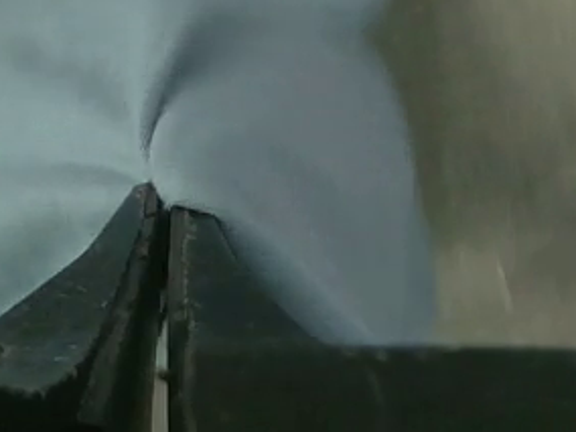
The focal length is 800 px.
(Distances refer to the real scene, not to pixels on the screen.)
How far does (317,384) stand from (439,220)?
1.325 ft

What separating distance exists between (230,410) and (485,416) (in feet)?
0.034

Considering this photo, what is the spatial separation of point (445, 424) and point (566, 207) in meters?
0.399

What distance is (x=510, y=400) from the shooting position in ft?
0.114

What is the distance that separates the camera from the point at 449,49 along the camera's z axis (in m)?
0.446

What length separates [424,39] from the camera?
0.451 meters

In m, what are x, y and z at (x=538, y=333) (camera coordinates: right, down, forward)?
(0.117, 0.054, 0.404)

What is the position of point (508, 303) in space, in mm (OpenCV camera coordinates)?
(106, 41, 411)

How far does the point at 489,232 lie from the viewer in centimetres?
42.1

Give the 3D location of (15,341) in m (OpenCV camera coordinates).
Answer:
(-0.026, 0.012, 0.077)

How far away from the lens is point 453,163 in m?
0.433

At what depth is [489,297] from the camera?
0.415m

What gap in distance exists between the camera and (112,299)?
0.299 feet

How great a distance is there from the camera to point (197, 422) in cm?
3.3

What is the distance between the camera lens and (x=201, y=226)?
0.119m
